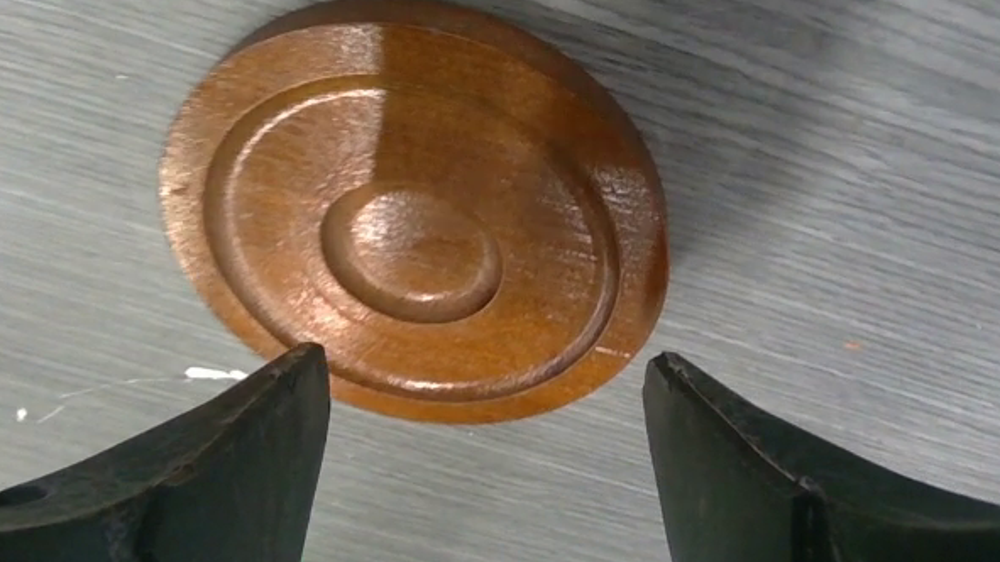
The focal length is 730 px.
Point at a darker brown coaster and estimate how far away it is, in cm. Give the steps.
Pixel: (415, 215)
Edge pixels: (200, 83), (645, 336)
Size in the image = √((645 − 200)² + (336 − 83)²) = 512 px
Actual size ≈ 10.4 cm
Distance from the camera = focal length × actual size / size in the image = 730 × 10.4 / 512 = 14.8 cm
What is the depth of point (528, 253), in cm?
15.2
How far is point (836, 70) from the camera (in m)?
0.126
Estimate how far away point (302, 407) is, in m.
0.128
